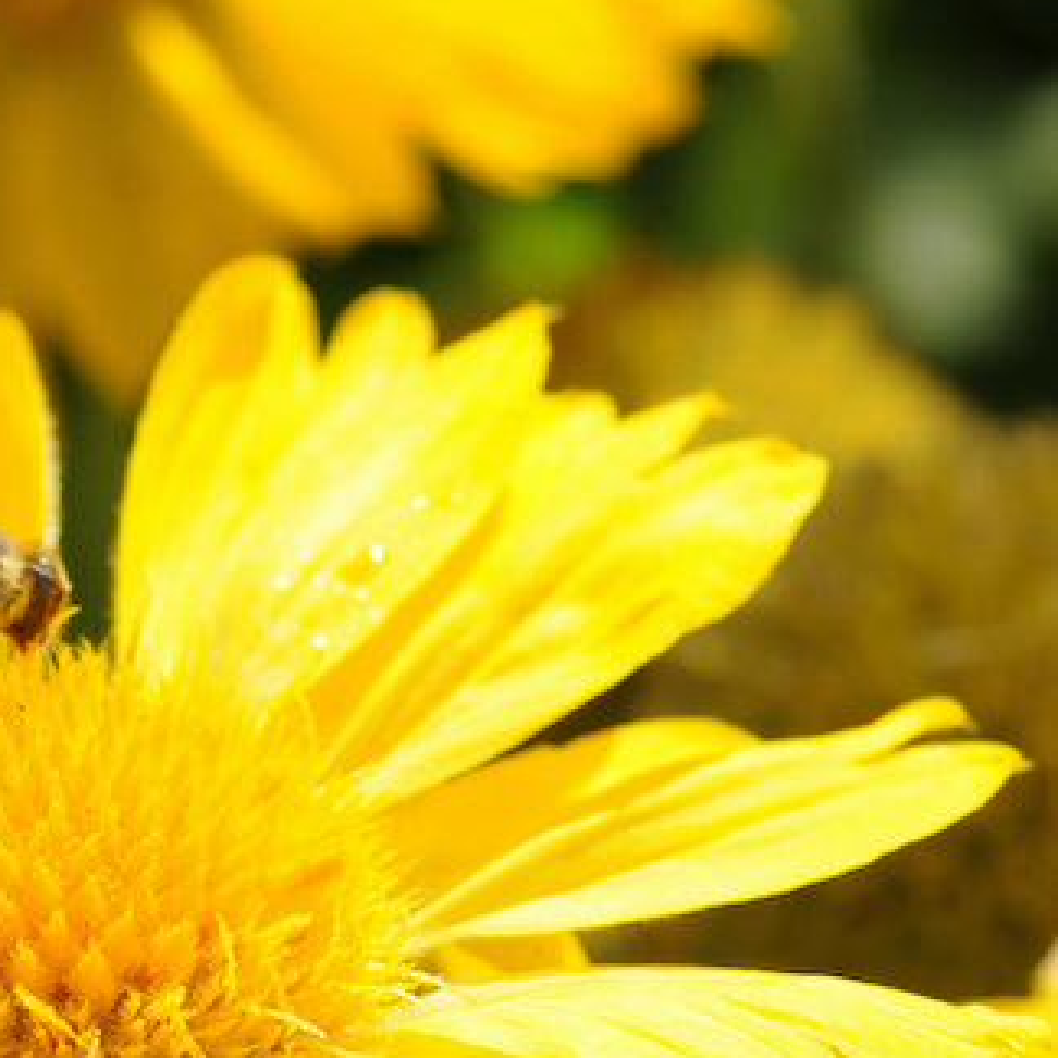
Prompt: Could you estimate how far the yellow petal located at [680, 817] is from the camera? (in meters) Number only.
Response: 0.179

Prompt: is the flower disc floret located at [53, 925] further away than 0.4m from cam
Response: no

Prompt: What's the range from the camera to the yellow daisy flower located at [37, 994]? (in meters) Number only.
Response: 0.176

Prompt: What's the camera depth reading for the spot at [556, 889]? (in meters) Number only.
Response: 0.181

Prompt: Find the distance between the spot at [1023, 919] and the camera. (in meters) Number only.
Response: 0.198

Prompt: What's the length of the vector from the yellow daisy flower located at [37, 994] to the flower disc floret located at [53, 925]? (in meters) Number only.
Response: 0.003

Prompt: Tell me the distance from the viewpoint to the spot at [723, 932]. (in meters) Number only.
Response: 0.200

